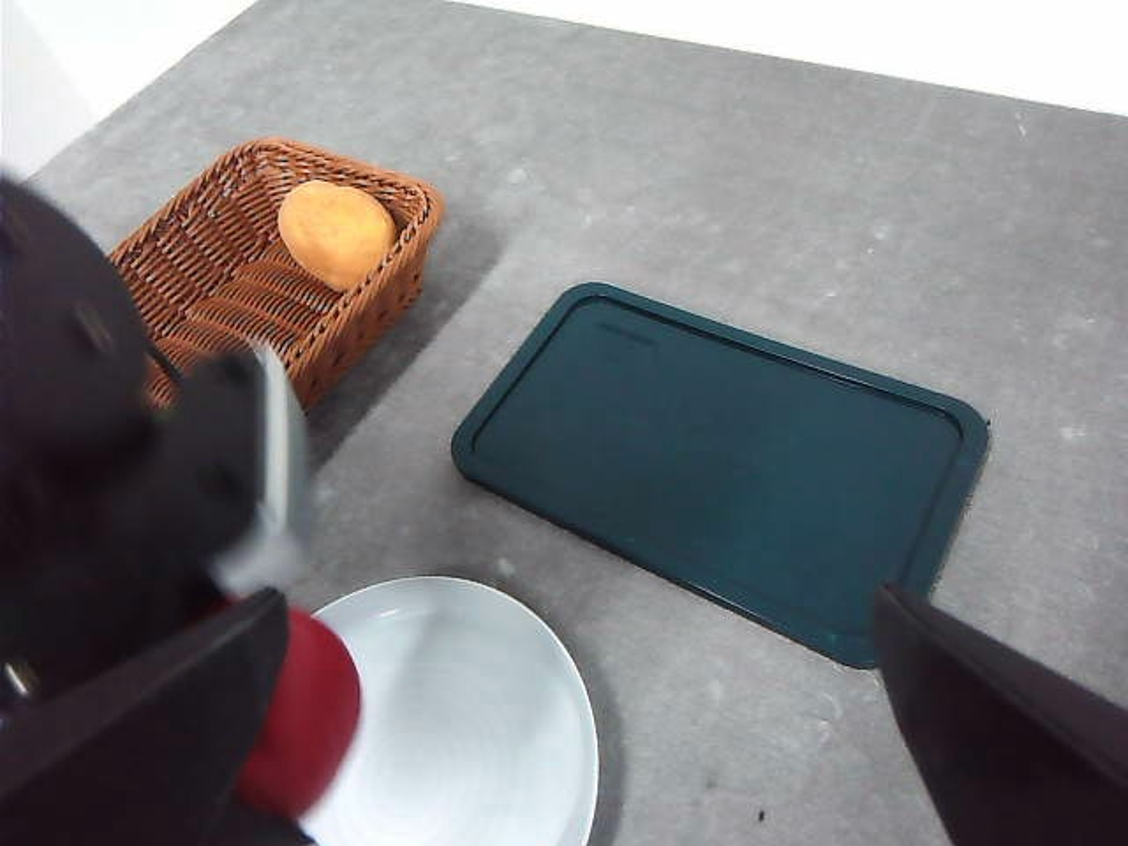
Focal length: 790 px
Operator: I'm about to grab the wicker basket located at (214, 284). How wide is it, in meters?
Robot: 0.188
